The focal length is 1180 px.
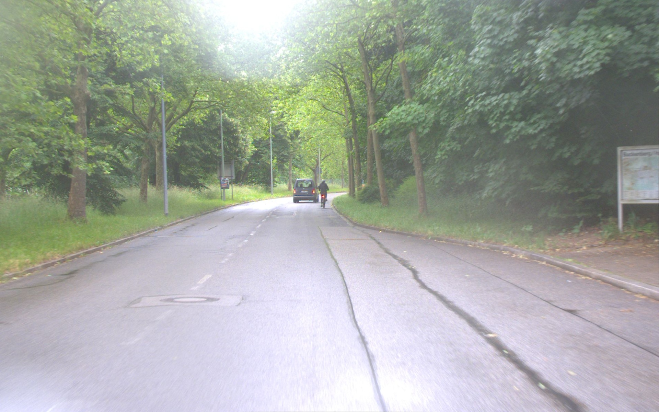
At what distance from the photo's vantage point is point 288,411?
790cm

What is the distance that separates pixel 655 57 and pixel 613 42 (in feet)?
2.56

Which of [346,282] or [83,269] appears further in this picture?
[83,269]

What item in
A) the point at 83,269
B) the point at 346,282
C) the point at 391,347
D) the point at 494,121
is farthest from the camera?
the point at 494,121

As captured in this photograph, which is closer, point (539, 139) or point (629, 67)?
point (629, 67)

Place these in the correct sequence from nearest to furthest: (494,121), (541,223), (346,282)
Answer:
1. (346,282)
2. (494,121)
3. (541,223)

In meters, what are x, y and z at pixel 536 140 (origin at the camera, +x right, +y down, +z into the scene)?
(4.46, -1.30, 25.00)

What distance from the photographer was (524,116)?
25.1 metres

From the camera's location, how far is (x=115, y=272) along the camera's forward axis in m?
21.1

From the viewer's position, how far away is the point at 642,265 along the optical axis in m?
19.1

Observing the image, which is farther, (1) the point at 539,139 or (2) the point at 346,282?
(1) the point at 539,139

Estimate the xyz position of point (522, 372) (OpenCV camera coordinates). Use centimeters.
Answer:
(165, 143, 994)

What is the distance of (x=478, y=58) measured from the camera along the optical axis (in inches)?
1035

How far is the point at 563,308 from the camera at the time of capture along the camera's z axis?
14258 mm

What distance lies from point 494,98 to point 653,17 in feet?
21.4

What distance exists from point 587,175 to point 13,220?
16187 millimetres

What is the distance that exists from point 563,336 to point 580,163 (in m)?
13.4

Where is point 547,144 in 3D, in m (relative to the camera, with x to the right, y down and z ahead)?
(4.66, -1.22, 24.85)

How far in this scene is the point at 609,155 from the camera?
2415 centimetres

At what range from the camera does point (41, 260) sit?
22.6 m

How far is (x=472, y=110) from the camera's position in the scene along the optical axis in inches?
1071

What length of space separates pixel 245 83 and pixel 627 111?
4166 centimetres

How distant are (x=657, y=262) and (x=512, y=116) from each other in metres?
6.58
